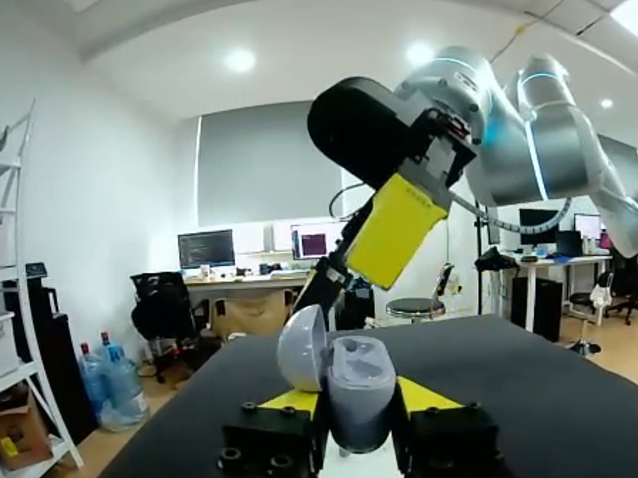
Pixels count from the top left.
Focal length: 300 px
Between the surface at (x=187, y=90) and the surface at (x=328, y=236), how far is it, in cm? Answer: Roughly 200 cm.
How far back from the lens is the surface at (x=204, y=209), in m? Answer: Roughly 3.01 m.
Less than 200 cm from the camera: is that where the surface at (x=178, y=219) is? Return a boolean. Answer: False
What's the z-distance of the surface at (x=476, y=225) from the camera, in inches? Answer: Roughly 93 in.
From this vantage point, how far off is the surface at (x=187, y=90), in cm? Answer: Roughly 243 cm.
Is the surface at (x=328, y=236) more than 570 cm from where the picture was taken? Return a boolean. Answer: False
